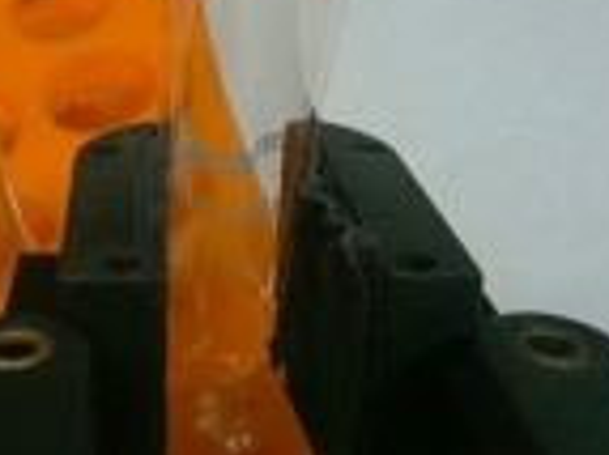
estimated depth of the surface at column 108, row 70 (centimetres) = 14.6
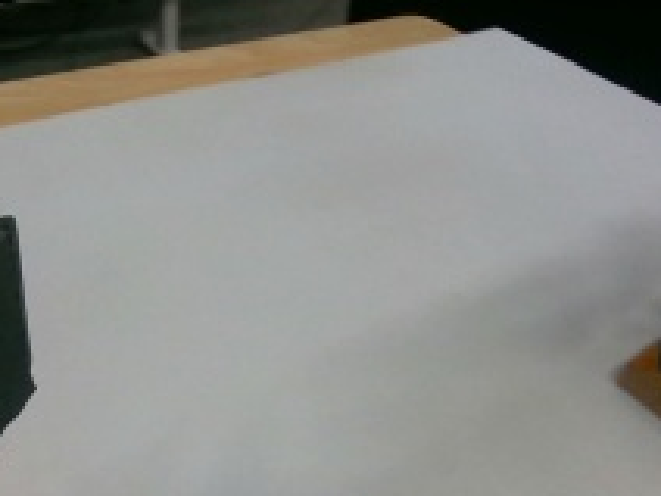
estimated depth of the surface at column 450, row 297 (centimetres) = 34.0
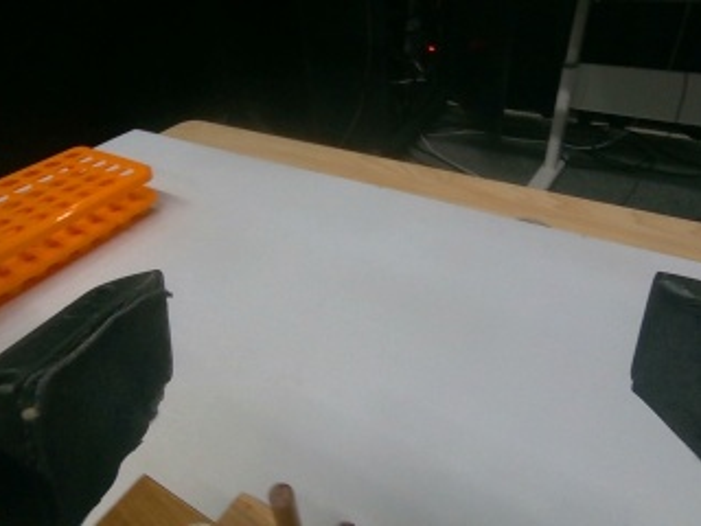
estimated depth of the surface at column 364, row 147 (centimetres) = 173.1
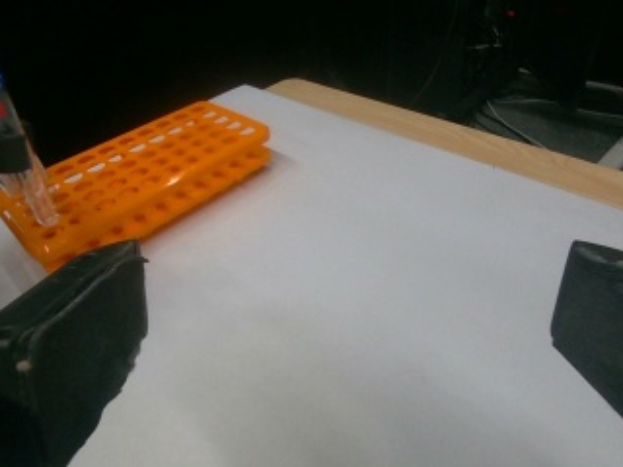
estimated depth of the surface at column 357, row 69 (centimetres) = 159.7
